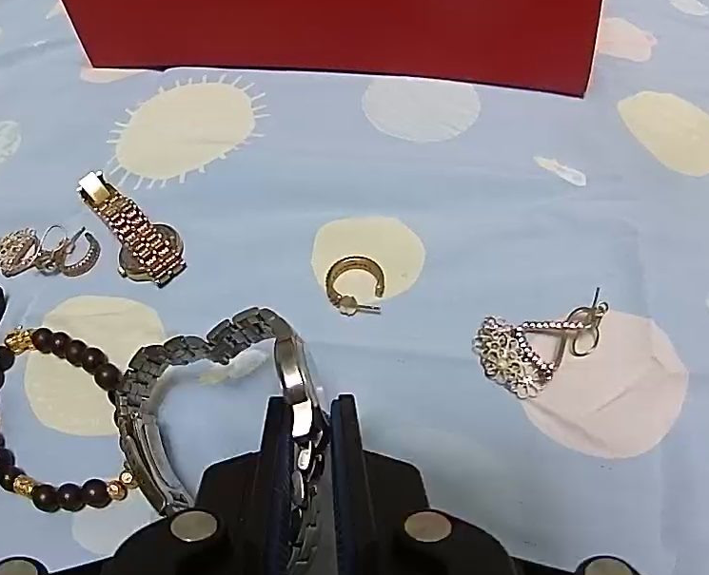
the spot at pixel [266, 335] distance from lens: 15 centimeters
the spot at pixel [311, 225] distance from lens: 19 centimeters
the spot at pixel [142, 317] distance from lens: 18 centimeters
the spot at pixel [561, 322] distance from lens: 16 centimeters
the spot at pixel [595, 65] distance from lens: 22 centimeters
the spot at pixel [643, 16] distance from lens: 24 centimeters
